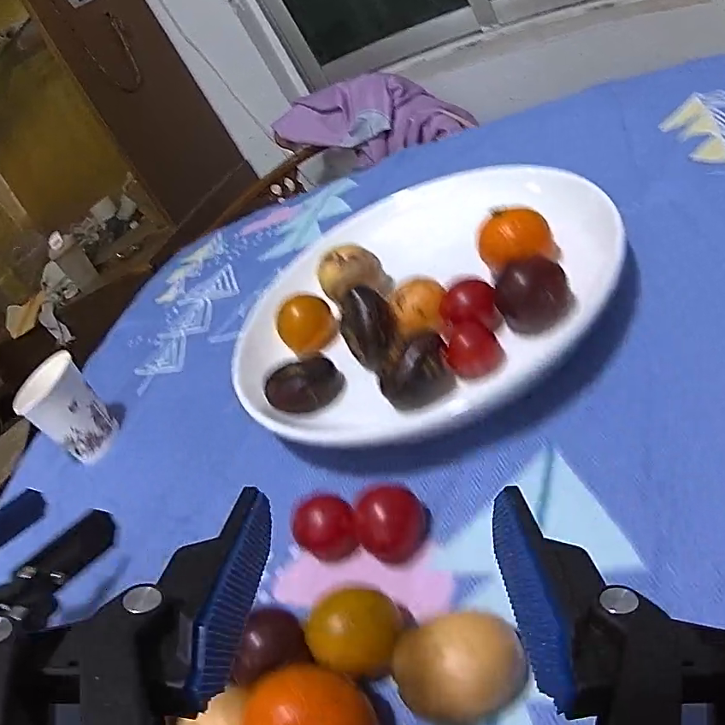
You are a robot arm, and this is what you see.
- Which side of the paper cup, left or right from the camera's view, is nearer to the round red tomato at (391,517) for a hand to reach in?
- Right
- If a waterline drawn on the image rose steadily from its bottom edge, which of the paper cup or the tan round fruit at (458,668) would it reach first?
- The tan round fruit
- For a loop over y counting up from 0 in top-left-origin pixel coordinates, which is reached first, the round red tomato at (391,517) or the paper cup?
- The paper cup
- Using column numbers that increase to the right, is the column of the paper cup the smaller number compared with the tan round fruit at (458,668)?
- Yes
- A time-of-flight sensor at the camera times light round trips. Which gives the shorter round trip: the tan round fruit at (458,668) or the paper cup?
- The tan round fruit
